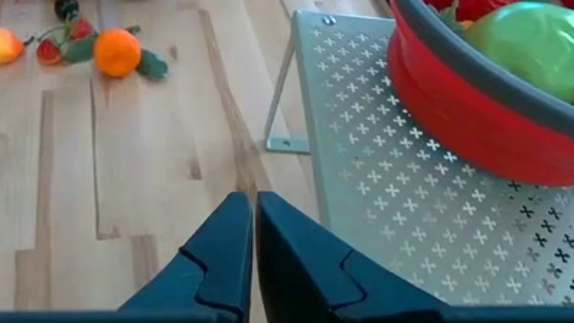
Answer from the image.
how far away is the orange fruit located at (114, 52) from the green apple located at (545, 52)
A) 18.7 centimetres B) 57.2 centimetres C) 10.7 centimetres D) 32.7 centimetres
D

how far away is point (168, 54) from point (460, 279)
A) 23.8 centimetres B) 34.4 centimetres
B

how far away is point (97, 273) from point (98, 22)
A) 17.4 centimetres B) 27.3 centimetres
B

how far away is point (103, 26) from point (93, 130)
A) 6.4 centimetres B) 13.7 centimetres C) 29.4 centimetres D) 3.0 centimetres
B

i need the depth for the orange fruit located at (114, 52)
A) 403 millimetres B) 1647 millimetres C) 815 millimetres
A

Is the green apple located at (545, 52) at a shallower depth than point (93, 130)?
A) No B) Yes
B

